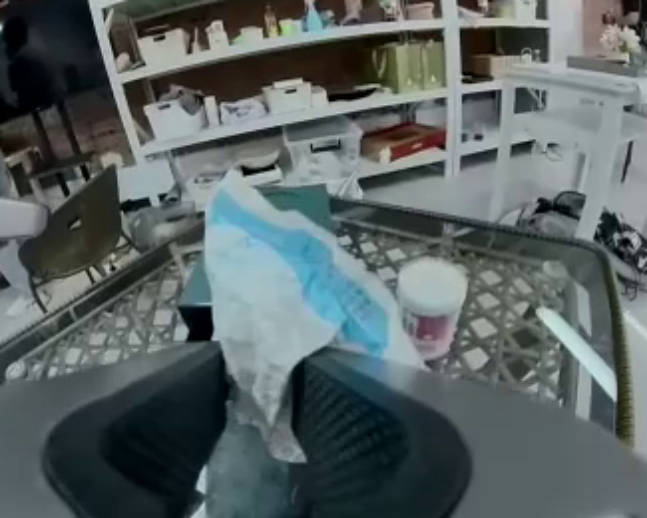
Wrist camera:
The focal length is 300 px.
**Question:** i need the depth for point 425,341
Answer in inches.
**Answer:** About 10.7 in.

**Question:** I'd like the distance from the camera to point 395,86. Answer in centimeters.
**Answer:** About 159.7 cm.

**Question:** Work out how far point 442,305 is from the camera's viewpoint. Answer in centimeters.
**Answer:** About 24.3 cm.

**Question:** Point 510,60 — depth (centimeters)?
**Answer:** About 167.7 cm.

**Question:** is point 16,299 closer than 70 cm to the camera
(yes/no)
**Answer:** No.

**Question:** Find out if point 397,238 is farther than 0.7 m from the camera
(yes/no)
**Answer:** No.

